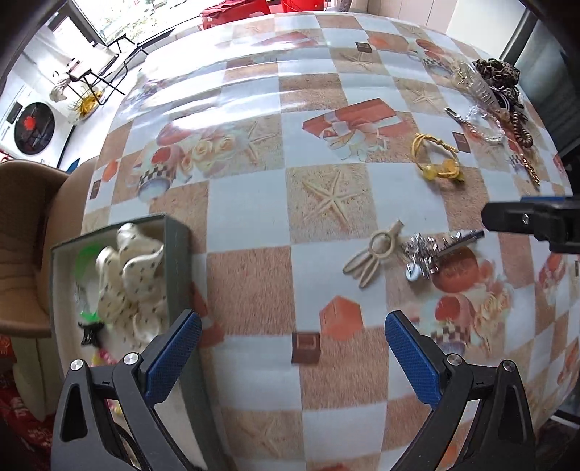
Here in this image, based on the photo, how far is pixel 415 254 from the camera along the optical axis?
150mm

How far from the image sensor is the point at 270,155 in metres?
0.18

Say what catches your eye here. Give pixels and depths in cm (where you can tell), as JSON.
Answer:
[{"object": "cream hair clip", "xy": [375, 254], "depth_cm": 15.3}, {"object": "open grey box", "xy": [178, 261], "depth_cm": 14.7}, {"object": "green bangle", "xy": [85, 259]}, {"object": "spotted cream scrunchie", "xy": [127, 286], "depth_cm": 12.1}]

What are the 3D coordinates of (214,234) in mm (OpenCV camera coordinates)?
(-62, -11, 169)

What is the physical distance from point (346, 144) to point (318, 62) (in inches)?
5.19

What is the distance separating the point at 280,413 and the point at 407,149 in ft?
0.81

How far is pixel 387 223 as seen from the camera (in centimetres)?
15.8

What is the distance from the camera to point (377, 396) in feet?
0.44

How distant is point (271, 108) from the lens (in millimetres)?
187

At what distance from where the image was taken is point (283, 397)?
141 mm

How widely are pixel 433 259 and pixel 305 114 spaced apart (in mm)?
168

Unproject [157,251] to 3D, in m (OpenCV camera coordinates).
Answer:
(-0.093, 0.003, 0.134)

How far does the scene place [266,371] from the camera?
147mm

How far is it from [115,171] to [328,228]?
0.832 ft

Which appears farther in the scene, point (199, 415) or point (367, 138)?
point (367, 138)

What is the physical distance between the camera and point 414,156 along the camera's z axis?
166mm

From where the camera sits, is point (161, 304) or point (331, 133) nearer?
point (161, 304)
